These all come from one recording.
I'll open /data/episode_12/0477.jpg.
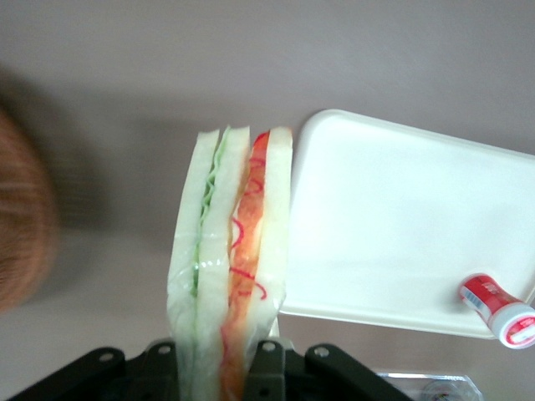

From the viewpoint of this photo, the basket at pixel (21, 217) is 329 mm away.
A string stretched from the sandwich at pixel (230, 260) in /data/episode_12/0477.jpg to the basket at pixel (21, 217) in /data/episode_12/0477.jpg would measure 313 mm.
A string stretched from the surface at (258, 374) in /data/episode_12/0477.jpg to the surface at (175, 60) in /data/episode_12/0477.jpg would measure 304 mm.
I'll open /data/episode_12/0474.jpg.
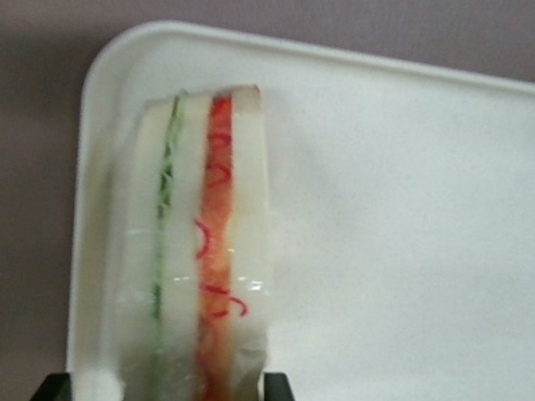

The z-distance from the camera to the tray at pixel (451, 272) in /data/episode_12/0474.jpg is 241 mm.
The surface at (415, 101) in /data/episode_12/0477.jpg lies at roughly 347 mm from the camera.
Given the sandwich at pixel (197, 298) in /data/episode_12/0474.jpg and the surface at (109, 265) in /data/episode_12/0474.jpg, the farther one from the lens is the surface at (109, 265) in /data/episode_12/0474.jpg.
